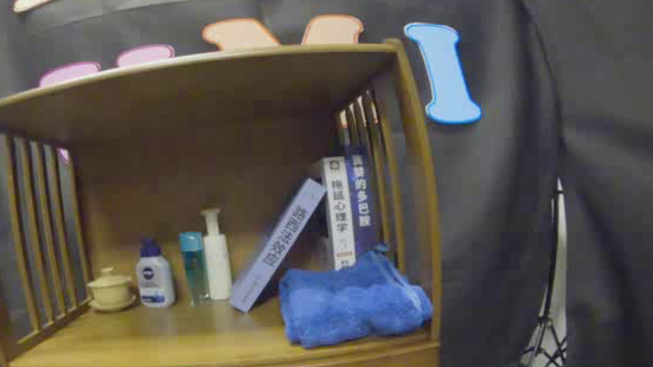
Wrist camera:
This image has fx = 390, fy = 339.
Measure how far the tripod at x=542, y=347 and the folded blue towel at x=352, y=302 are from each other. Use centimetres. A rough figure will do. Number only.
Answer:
110
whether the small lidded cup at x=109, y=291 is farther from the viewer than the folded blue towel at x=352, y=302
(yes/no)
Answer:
yes
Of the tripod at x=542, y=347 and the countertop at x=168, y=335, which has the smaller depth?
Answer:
countertop
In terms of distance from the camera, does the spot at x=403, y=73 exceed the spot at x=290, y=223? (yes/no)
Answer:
no
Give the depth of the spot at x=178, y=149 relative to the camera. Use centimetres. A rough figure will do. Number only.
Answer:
73
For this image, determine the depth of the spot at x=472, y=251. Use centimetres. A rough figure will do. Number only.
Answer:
89
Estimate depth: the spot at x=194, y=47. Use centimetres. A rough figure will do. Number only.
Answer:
80
